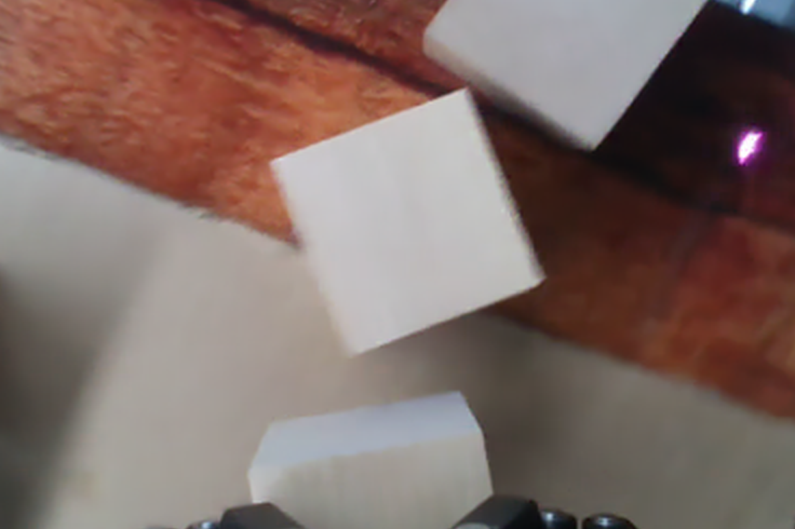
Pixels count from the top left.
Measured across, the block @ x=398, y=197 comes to 5.9 cm.
